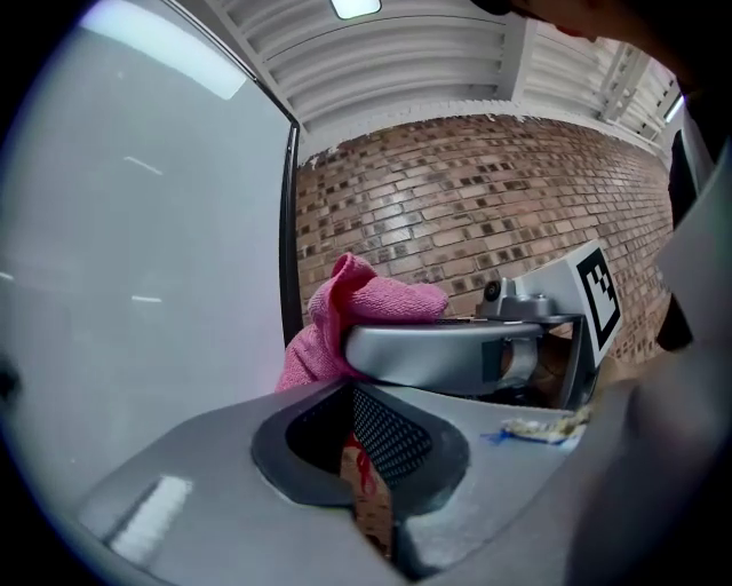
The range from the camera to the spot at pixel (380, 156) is 0.70 meters.
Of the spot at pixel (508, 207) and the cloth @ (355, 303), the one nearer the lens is the cloth @ (355, 303).
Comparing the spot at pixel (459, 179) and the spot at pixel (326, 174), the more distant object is the spot at pixel (326, 174).
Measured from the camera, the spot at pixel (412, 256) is 0.58 meters away.
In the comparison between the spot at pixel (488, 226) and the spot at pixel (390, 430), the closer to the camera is the spot at pixel (390, 430).
